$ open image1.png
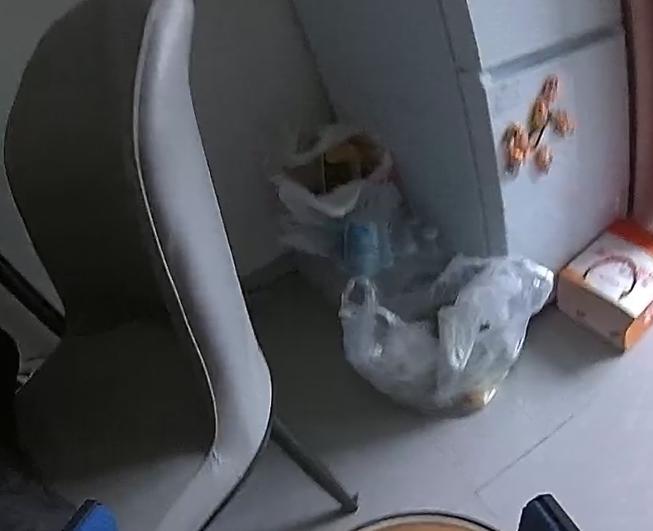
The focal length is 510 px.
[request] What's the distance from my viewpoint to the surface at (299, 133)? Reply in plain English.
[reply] The surface at (299, 133) lies at roughly 117.6 cm from the camera.
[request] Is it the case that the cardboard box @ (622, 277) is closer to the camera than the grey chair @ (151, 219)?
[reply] no
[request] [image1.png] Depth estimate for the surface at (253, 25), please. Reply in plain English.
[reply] The surface at (253, 25) is at a depth of 103.8 cm.
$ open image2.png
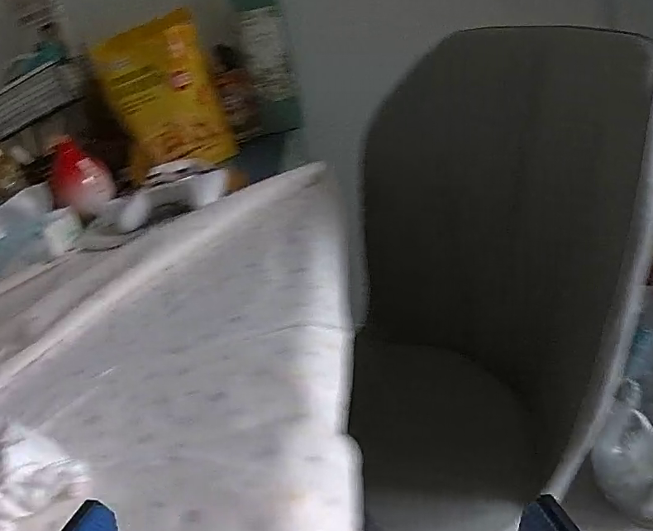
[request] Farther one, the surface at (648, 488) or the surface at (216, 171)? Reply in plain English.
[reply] In this photo, of the surface at (648, 488) and the surface at (216, 171), the more distant one is the surface at (648, 488).
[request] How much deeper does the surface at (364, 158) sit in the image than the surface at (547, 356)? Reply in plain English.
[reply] The offset in depth of the surface at (364, 158) relative to the surface at (547, 356) is 23.0 cm.
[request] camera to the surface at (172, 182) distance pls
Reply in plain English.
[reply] The range from the camera to the surface at (172, 182) is 62.8 cm.
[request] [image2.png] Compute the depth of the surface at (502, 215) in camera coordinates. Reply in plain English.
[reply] In camera coordinates, the surface at (502, 215) has a depth of 61.0 cm.
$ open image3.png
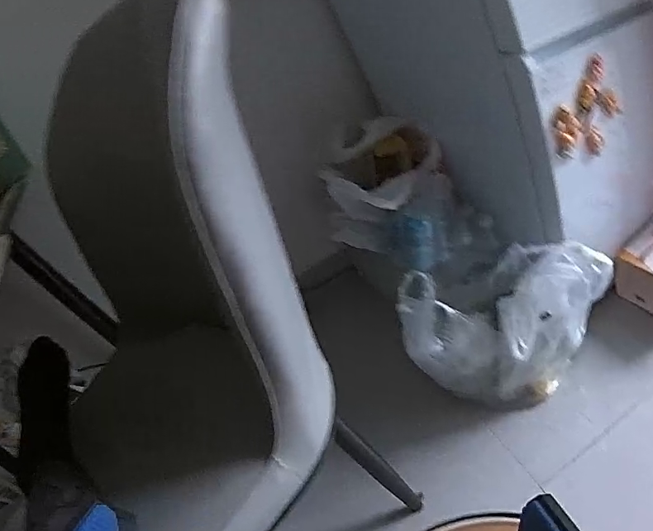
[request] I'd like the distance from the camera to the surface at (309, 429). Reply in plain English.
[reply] Seen from the camera, the surface at (309, 429) lies at a depth of 51.3 cm.
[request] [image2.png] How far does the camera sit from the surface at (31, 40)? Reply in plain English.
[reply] The surface at (31, 40) has a depth from the camera of 87.1 cm.
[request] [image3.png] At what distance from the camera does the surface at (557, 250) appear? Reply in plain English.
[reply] The camera depth at the surface at (557, 250) is 74.9 cm.
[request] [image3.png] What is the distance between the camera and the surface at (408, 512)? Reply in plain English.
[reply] The camera is separated from the surface at (408, 512) by 81.0 cm.
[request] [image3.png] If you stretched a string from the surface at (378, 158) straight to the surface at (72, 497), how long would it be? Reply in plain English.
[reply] Taking depth into account, the surface at (378, 158) and the surface at (72, 497) are 86.2 cm apart.
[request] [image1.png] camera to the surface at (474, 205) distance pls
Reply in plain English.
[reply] The z-distance from the camera to the surface at (474, 205) is 91.0 cm.
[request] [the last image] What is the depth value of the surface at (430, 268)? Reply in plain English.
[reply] The z-distance from the camera to the surface at (430, 268) is 93.5 cm.
